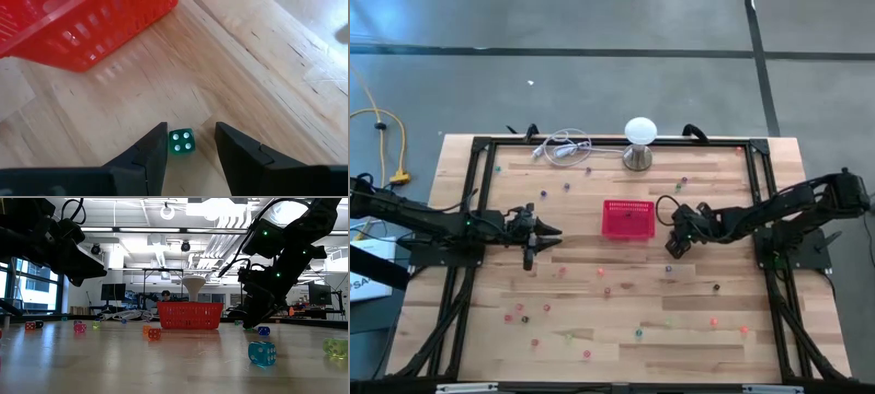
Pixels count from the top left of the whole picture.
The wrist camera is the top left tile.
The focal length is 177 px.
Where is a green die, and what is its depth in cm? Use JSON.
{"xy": [180, 141], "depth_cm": 9.7}
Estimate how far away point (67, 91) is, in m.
0.12
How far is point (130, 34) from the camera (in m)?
0.12
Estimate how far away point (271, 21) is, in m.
0.12
